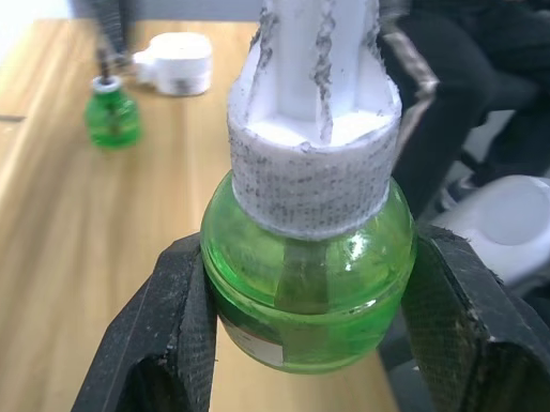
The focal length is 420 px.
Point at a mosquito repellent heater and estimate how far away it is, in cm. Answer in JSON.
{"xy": [174, 62], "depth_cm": 39.6}
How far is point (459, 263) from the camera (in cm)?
7.1
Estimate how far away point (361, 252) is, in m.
0.07
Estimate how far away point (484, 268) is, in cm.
7.1
